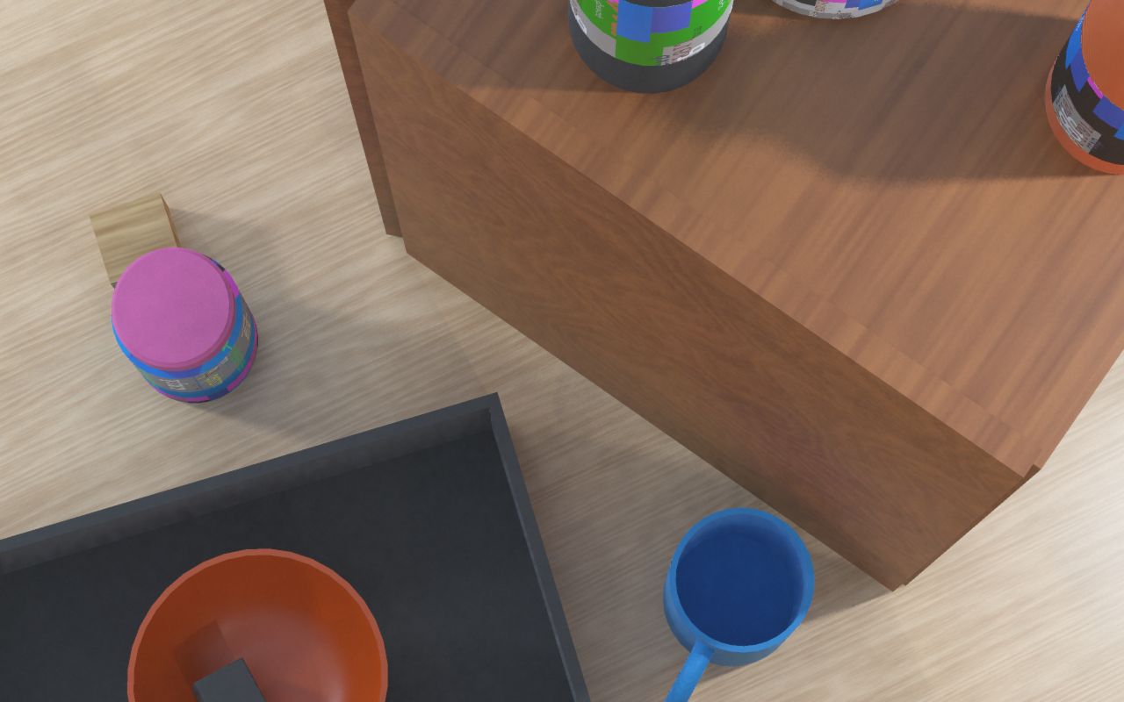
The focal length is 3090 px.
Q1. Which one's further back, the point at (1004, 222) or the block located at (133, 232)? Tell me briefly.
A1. Probably the block located at (133, 232).

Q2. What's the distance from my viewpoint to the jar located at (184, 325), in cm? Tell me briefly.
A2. Roughly 148 centimeters from the viewpoint.

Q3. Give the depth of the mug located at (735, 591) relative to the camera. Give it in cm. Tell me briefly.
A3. 156 centimeters, roughly.

